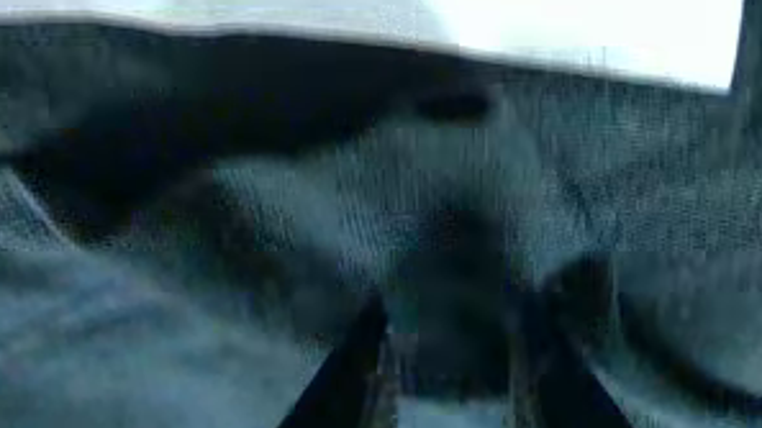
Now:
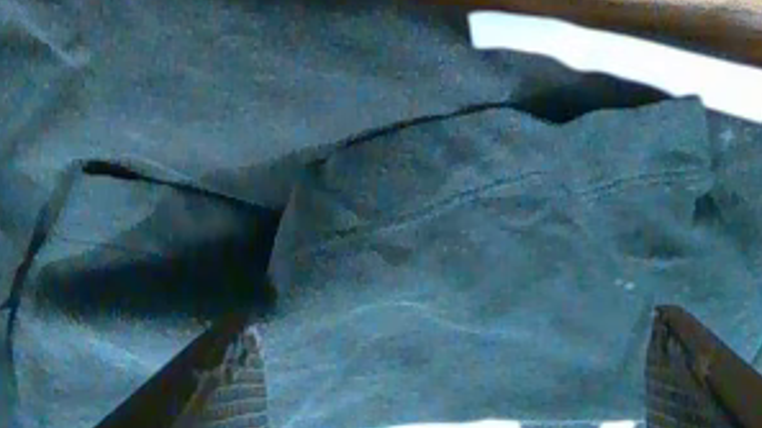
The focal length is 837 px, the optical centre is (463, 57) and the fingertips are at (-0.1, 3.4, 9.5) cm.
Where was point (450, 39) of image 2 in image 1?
out of view
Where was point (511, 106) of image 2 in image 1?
[10, 162]
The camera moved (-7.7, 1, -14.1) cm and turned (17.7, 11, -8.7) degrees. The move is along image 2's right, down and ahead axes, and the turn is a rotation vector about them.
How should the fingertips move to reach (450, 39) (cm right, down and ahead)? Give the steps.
Same point in image 1: out of view, so can't triangulate
Depth ≈ 20.4 cm
Right of the camera = (x - centre x) · depth / focal length = (450 - 463) · 20.4 / 837 = -0.3 cm
Down from the camera = (y - centre y) · depth / focal length = (39 - 57) · 20.4 / 837 = -0.4 cm
From the fingertips = (right, down, depth) - fingertips = (-0.3, -0.4, 20.4) - (-0.1, 3.4, 9.5) = (-0.2, -3.8, 10.9) cm
Between the fingers? no
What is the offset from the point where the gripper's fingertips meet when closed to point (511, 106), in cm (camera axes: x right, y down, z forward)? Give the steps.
Same point in image 1: (10, 162)
Lens distortion: small
Corrected for the turn = (10, 162) rotated by (-17.7, -11, 8.7) degrees = (-316, 378)
Disparity in x = -316 - 511 = -827 px
Pixels from centre = -316 - 463 = -779 px
Depth = (focal length · move right - pixels from centre · move ahead) / disparity = (837 · (-7.7) - (-779) · (-14.1)) / (-827) = (-6444.9 - 10983.9) / (-827) = -17428.8 / (-827) = 21.1 cm
Right of the camera = (x - centre x) · depth / focal length = (511 - 463) · 21.1 / 837 = 1.2 cm
Down from the camera = (y - centre y) · depth / focal length = (106 - 57) · 21.1 / 837 = 1.2 cm
From the fingertips = (right, down, depth) - fingertips = (1.2, 1.2, 21.1) - (-0.1, 3.4, 9.5) = (1.3, -2.2, 11.6) cm
Between the fingers? no
